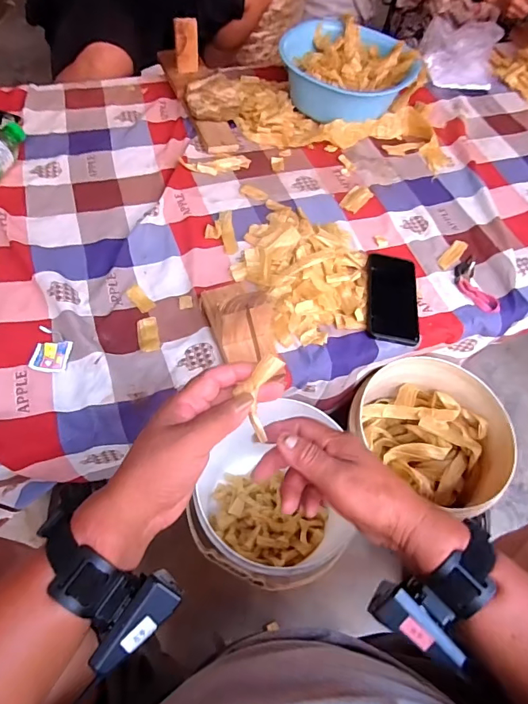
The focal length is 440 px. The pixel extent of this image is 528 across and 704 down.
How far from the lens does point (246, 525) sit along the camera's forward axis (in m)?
0.78

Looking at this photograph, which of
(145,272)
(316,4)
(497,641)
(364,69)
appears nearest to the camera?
(497,641)

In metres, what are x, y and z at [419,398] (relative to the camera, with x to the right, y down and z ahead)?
(0.296, 0.089, 0.831)

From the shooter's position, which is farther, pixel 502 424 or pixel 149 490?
pixel 502 424

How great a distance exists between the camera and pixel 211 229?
27.89 inches

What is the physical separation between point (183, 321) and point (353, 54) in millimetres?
664

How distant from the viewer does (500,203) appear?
0.81 metres

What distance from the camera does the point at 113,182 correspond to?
759mm

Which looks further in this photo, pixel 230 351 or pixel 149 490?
pixel 230 351

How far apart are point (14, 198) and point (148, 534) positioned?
63.1cm

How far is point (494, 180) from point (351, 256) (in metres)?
0.37

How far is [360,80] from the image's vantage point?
85.4cm

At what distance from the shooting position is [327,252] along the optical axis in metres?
0.69

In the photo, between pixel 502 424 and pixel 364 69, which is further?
pixel 364 69

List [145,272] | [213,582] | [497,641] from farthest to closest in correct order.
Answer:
[213,582] → [145,272] → [497,641]

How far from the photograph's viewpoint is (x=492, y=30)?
3.344ft

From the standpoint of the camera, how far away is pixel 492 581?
1.018 feet

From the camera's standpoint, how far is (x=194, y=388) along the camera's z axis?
0.36 meters

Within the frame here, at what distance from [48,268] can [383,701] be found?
2.072 ft

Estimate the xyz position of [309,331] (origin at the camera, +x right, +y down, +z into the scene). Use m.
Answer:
(0.065, -0.029, 0.618)

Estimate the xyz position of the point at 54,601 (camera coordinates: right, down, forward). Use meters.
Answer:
(-0.138, 0.164, 0.286)

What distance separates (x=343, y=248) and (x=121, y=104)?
549mm

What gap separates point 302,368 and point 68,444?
0.31 metres
